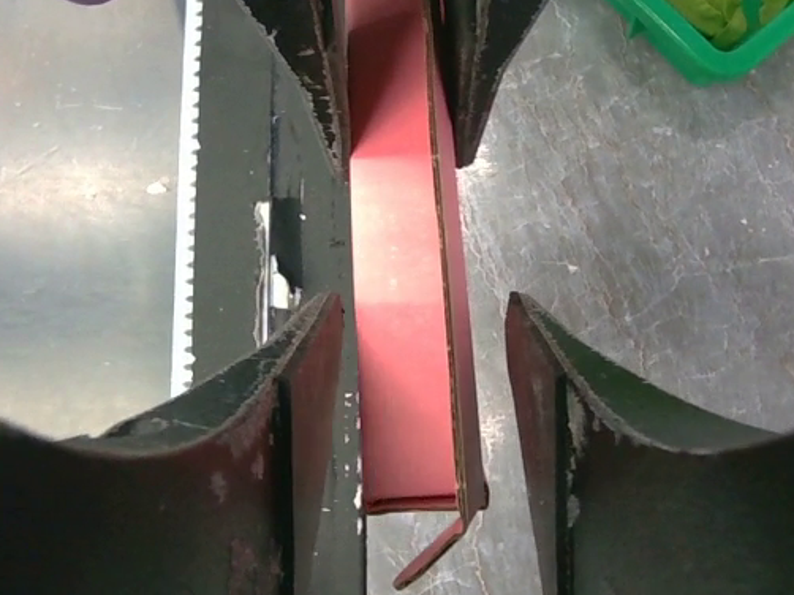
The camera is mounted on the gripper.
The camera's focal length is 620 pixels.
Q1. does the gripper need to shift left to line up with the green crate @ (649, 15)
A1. no

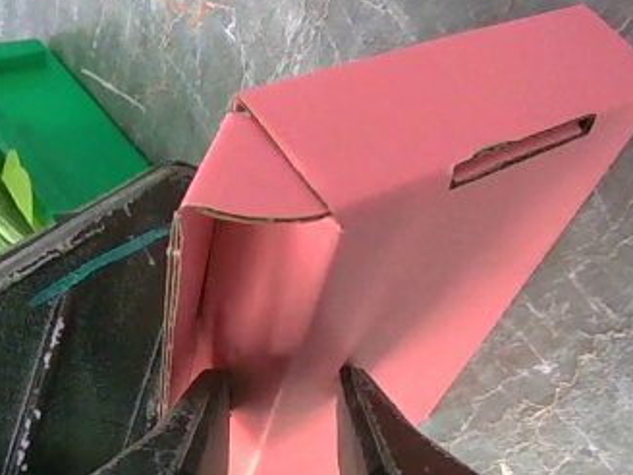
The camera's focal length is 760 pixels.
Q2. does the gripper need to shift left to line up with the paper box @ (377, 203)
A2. no

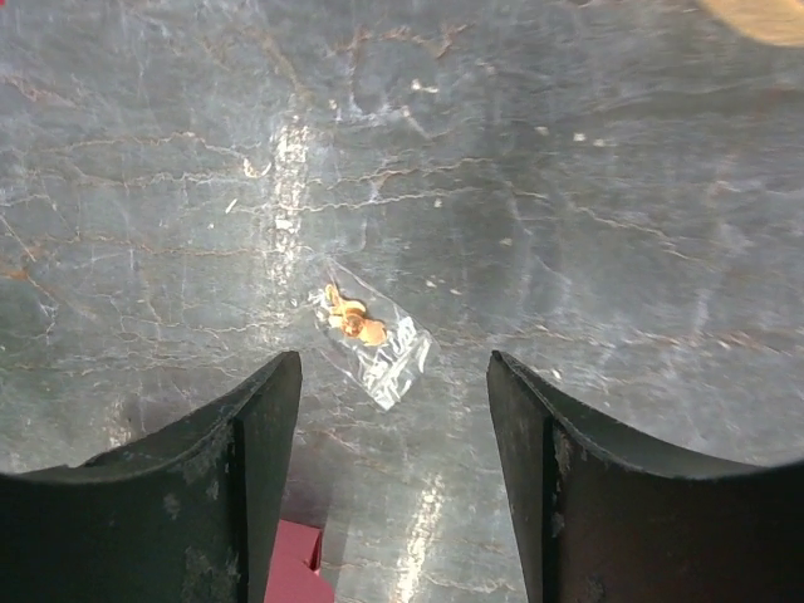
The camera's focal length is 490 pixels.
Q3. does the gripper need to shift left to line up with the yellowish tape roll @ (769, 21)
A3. no

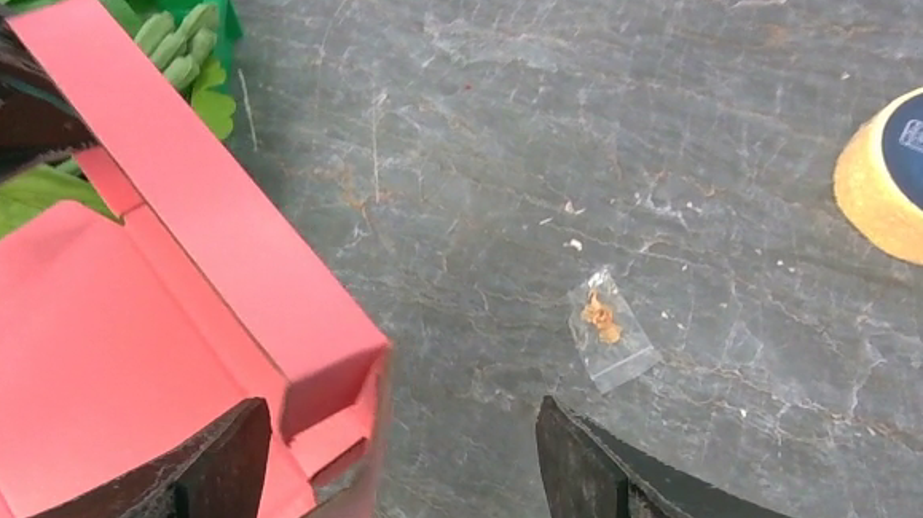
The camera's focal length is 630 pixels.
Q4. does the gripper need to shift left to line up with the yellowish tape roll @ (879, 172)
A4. no

